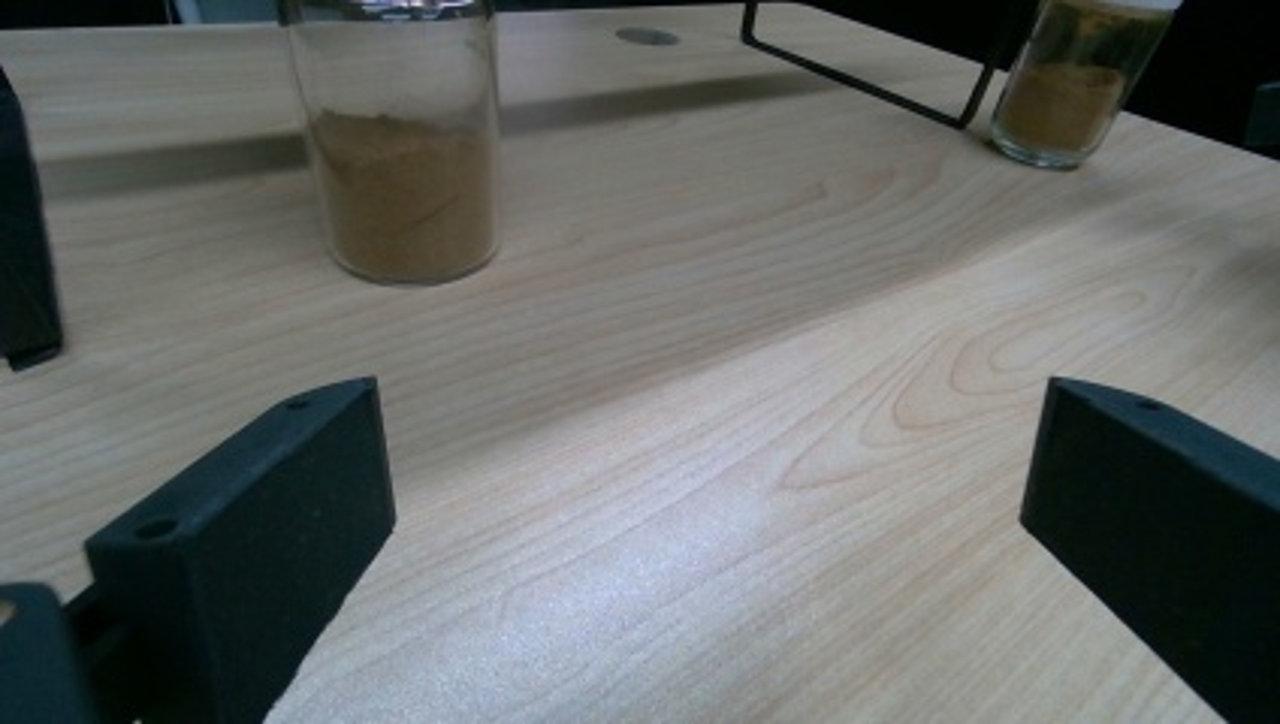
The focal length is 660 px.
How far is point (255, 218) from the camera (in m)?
0.231
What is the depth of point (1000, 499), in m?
0.161
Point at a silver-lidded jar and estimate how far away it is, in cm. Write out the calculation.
Pixel: (409, 149)
Endpoints: (306, 141), (496, 141)
Span in pixels = 496 − 306 = 190 px
True span ≈ 5.3 cm
Distance from the camera = focal length × true span ÷ span in pixels = 660 × 5.3 ÷ 190 = 18.4 cm
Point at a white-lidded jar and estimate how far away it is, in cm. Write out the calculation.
Pixel: (1082, 76)
Endpoints: (1025, 50), (1125, 99)
Span in pixels = √((1125 − 1025)² + (99 − 50)²) = 111 px
True span ≈ 5.4 cm
Distance from the camera = focal length × true span ÷ span in pixels = 660 × 5.4 ÷ 111 = 32.1 cm
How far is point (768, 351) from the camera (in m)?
0.200
